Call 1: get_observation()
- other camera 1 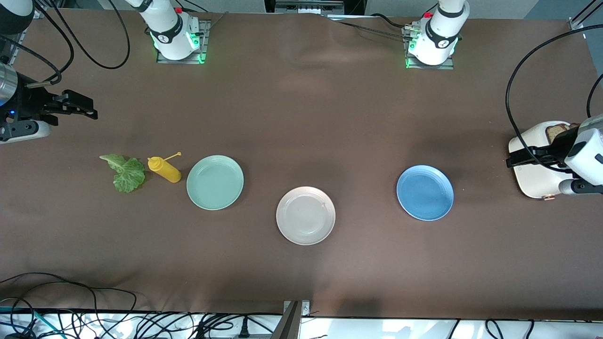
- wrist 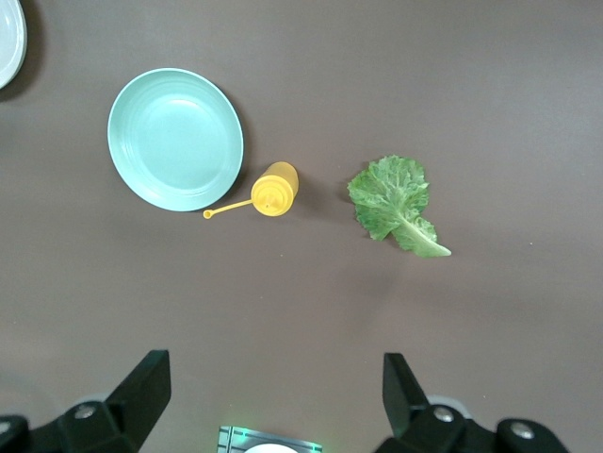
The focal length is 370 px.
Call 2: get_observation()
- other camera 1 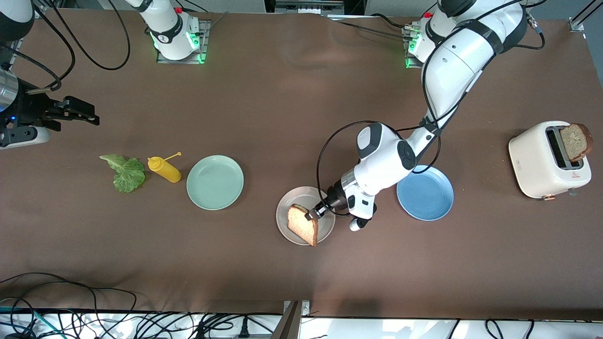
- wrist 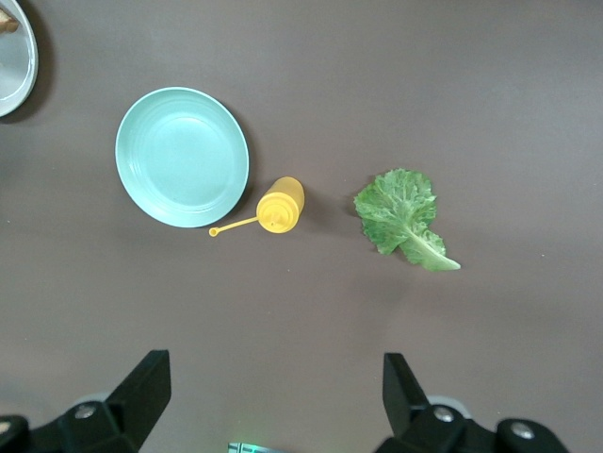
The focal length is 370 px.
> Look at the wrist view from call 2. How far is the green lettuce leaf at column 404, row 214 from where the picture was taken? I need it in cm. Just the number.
51.8
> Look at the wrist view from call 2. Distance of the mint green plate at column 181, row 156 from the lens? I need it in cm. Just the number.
54.0
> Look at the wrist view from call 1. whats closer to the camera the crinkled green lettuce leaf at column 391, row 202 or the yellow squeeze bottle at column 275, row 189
yellow squeeze bottle
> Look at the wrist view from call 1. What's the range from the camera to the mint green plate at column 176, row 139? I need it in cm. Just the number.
53.5
